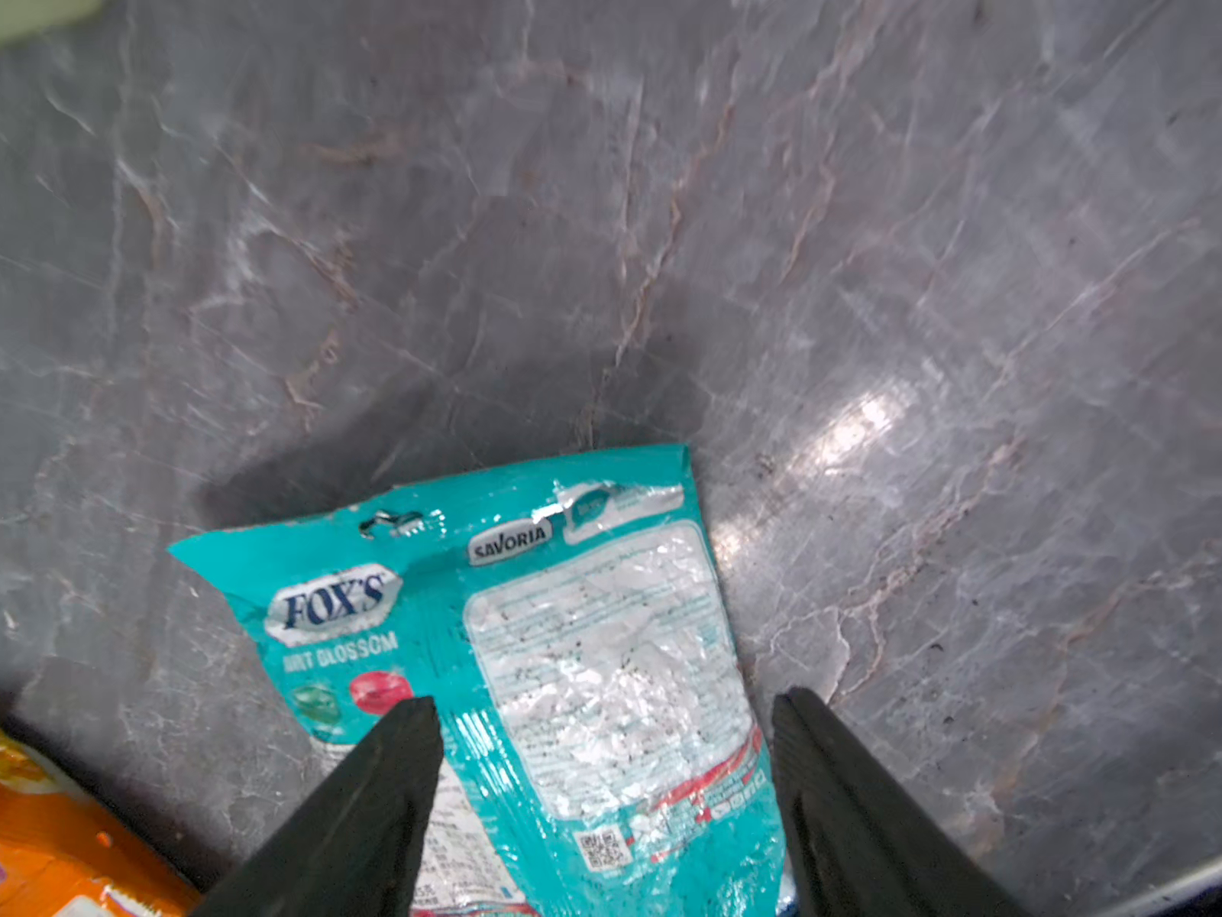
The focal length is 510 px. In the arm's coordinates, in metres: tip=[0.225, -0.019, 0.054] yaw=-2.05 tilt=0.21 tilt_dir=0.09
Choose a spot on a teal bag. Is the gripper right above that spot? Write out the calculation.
Teal bag: pixel (579, 634)
Where the gripper would land: (620, 639)
Gap right in the image ~ -0.009 m
Gap up in the image ~ 0.001 m
Image right, in the arm's axes = (cos(yaw), sin(yaw)) = (cos(-2.05), sin(-2.05)) = (-0.461, -0.887)
Image up, in the arm's axes = (-sin(yaw), cos(yaw)) = (0.887, -0.461)
Move = gap right * image right + gap up * image up = -0.009 * (-0.461, -0.887) + 0.001 * (0.887, -0.461) = (0.005, 0.008) m
Goal = tip + move = (0.225, -0.019) + (0.005, 0.008) = (0.230, -0.011) m
Distance to move = sqrt(0.005**2 + 0.008**2) = 0.009 m
Lined up (within 0.02 m)? 0.009 < 0.02, so yes
